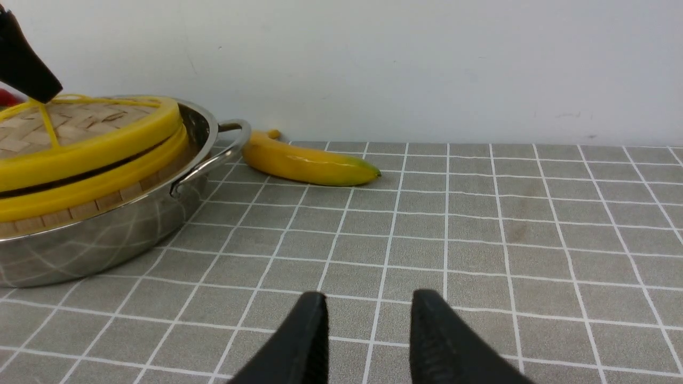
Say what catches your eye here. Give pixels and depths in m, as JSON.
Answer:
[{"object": "bare grey tablecloth", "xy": [507, 240], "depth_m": 0.418}, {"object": "pot", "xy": [106, 234], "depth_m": 0.375}, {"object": "steamer", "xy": [91, 184], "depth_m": 0.365}, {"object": "banana", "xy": [309, 159], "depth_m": 0.498}]

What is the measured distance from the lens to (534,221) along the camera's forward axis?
1.445 ft

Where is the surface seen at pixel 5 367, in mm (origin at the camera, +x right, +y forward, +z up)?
(-235, 327, -113)

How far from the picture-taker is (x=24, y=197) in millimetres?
346

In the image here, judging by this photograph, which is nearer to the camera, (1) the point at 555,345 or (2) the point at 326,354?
(2) the point at 326,354

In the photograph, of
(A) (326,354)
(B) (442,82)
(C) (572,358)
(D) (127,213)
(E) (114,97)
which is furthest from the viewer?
(B) (442,82)

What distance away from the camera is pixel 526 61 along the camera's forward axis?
1.730ft

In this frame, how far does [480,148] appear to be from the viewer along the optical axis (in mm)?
574

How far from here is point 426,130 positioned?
1.933 feet

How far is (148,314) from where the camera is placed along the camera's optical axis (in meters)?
0.362

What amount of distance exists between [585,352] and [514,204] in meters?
0.180

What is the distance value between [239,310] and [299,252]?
0.077m

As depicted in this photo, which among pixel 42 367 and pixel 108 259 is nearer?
pixel 42 367

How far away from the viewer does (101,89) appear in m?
0.621

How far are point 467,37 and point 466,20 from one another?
0.017m

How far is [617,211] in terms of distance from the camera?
44.8 centimetres

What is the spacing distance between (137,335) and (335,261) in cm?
15.7

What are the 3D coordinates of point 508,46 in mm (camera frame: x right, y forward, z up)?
(168, 521, 165)
